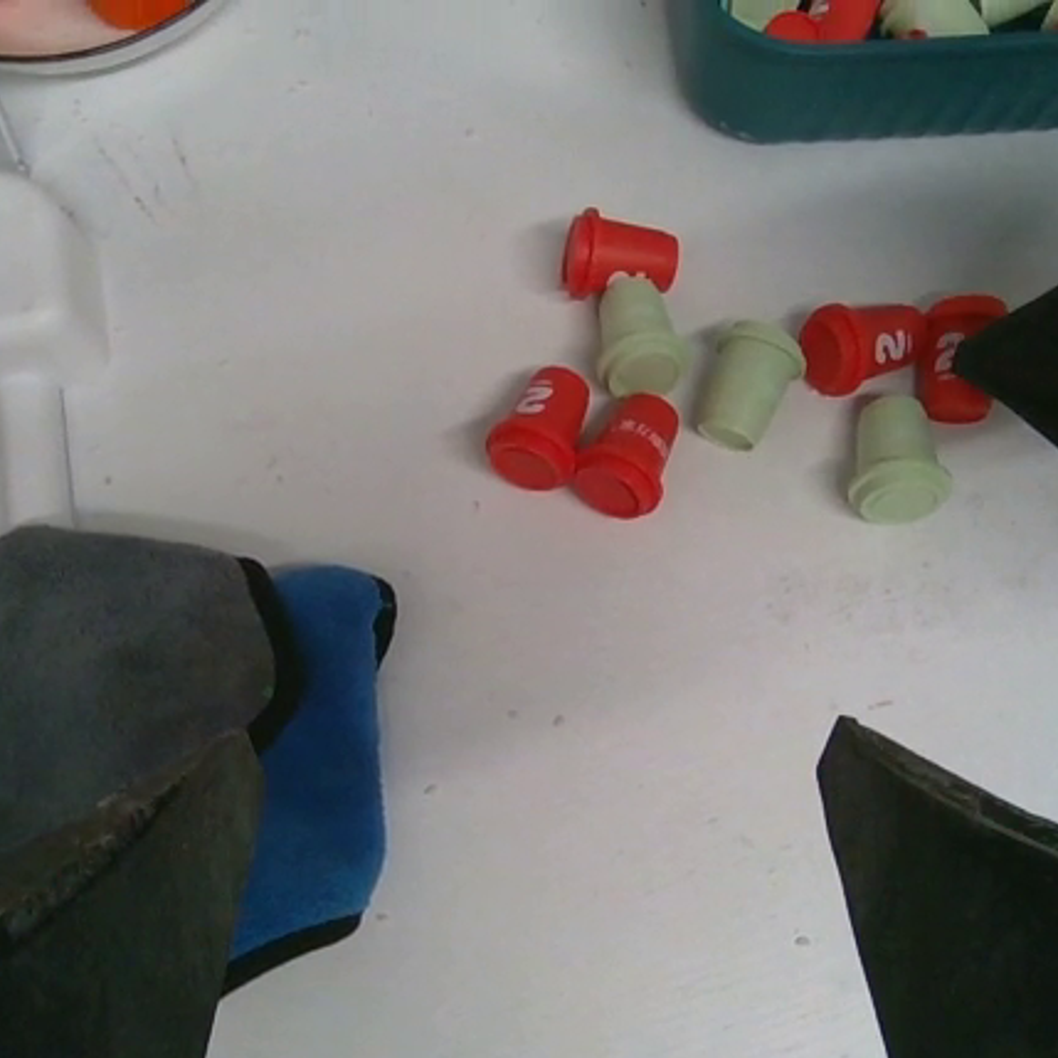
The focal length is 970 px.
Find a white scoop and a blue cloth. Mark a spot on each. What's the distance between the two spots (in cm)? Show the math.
White scoop: pixel (8, 289), depth ~ 37.4 cm
Blue cloth: pixel (319, 837), depth ~ 32.2 cm
Gap across the image ~ 23.8 cm
Depth gap = 37.4 - 32.2 = 5.2 cm
Straight-line distance = sqrt(gap across the image**2 + depth gap**2) = sqrt(23.8**2 + 5.2**2) = 24.4 cm
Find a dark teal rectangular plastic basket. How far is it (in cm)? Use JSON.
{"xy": [763, 87], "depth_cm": 39.9}
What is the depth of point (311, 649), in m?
0.340
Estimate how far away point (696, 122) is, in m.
0.442
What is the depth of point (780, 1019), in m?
0.334
